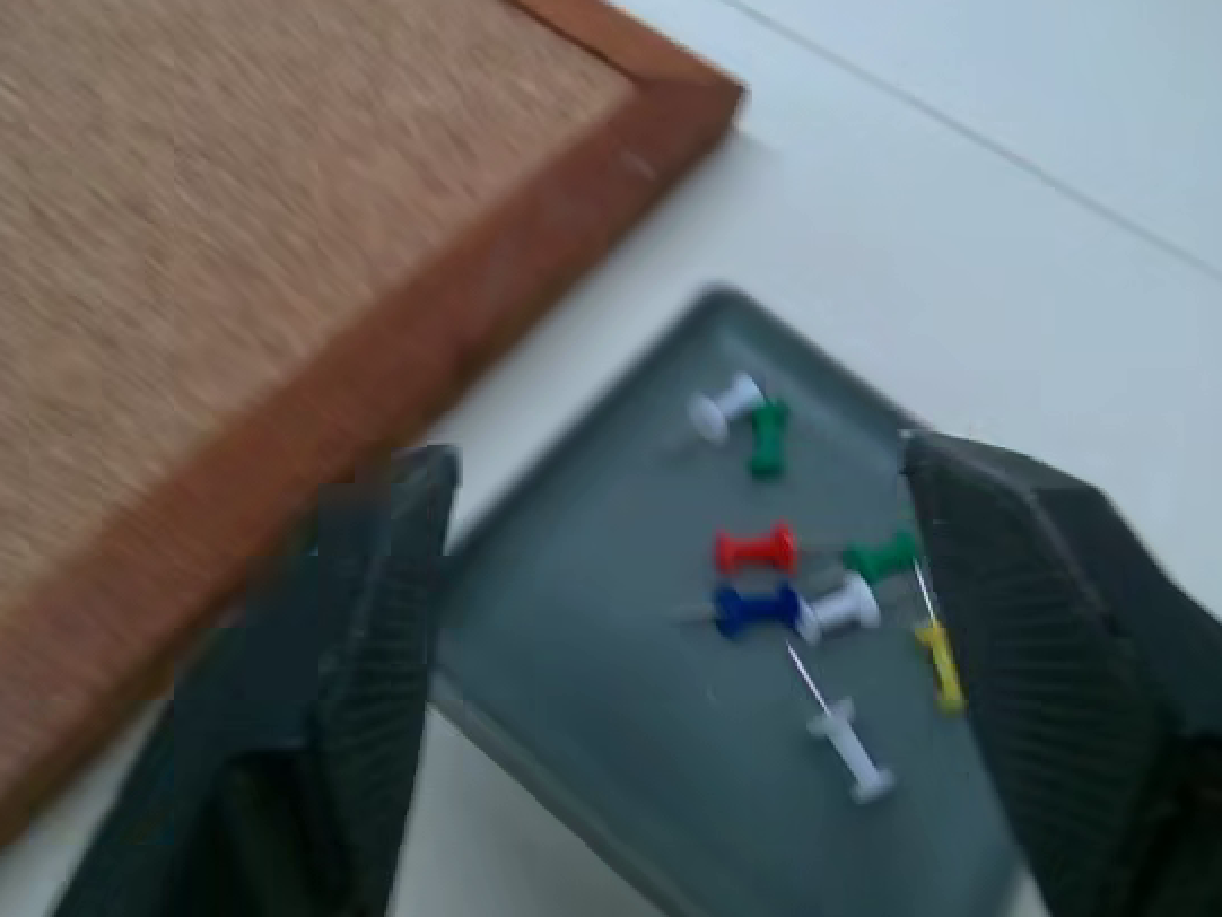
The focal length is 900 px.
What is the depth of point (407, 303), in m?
0.148
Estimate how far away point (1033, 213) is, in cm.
24.4
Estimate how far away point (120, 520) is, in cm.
11.9
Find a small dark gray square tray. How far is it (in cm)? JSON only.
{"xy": [656, 730], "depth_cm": 13.3}
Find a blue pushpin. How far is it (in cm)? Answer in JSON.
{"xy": [730, 610], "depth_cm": 14.5}
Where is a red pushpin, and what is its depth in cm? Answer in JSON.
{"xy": [775, 549], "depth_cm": 15.4}
